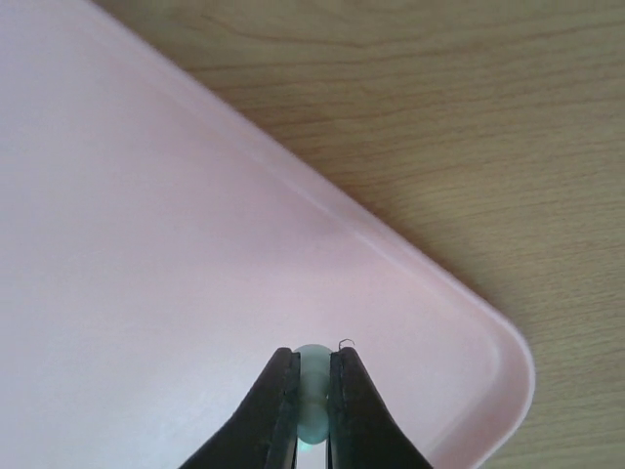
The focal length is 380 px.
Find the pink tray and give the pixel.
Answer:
(146, 244)

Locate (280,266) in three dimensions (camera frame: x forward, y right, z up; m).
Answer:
(0.136, -0.012, -0.012)

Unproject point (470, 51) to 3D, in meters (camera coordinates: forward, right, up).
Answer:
(0.120, 0.050, 0.058)

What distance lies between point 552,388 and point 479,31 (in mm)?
134

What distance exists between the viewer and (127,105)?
0.124 m

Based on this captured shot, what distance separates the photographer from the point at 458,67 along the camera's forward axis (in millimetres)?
121

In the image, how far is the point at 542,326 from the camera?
0.142 metres

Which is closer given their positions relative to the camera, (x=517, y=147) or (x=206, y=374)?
(x=517, y=147)

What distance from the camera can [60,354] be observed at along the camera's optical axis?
0.477ft

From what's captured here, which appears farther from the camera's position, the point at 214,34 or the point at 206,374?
the point at 206,374

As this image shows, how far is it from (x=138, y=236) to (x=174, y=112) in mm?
45

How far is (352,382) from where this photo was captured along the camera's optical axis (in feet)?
0.240

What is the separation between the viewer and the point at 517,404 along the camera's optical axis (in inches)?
5.42

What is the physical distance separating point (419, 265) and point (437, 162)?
0.035 metres

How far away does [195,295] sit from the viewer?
13.9 centimetres

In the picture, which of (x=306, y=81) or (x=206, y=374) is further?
(x=206, y=374)

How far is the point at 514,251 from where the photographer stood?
13.5 cm

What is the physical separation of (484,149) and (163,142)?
0.107m
